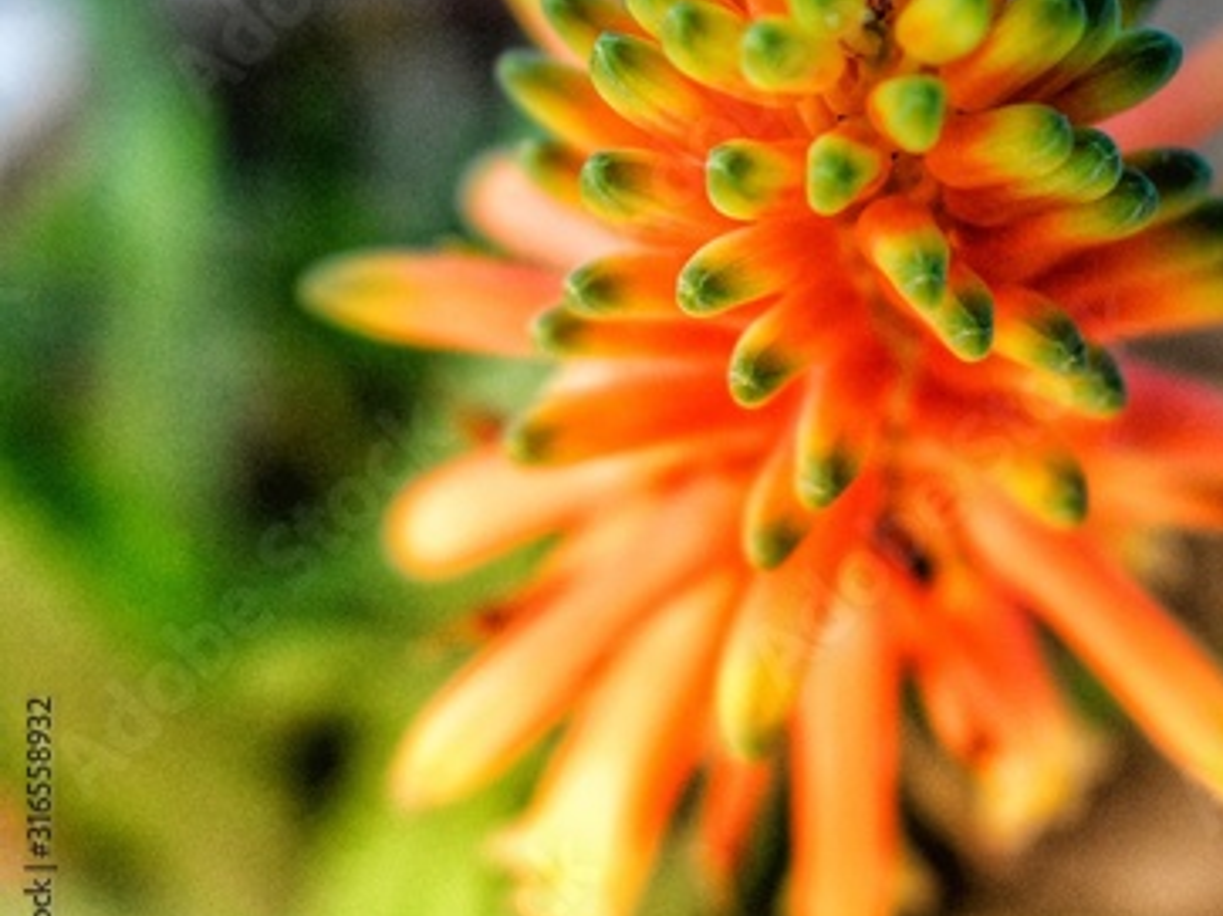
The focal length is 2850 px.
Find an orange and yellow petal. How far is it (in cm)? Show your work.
Position in the image: (434, 299)
Edges: (302, 288), (545, 309)
Size in the image = sqrt((545 - 302)^2 + (309 - 288)^2) = 244 px
Real size ≈ 1.8 cm
Distance = focal length * real size / size in the image = 2850 * 1.8 / 244 = 21.0 cm
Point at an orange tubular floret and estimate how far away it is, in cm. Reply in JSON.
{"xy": [846, 802], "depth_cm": 21.8}
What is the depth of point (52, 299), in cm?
31.1
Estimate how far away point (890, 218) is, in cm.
18.6
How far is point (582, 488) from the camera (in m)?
0.216
